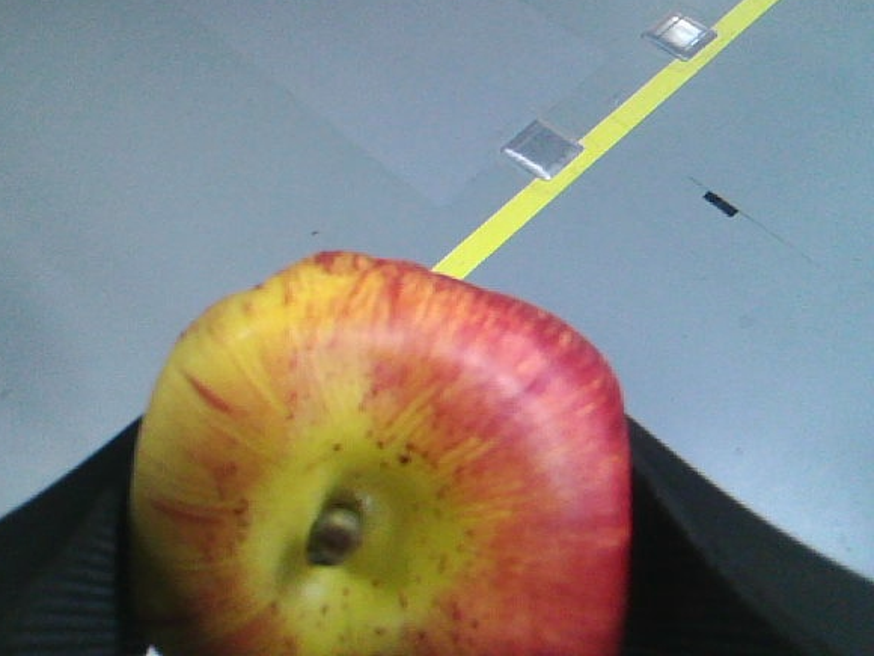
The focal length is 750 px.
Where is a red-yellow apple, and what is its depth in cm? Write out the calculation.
Pixel: (377, 475)
Opposite edges: (136, 453), (629, 453)
Apparent size = 629 - 136 = 493 px
Physical size ~ 6.0 cm
Distance from the camera = focal length * physical size / apparent size = 750 * 6.0 / 493 = 9.1 cm
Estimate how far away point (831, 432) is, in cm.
111.6
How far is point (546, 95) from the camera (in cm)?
151.8
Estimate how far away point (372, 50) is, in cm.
161.3
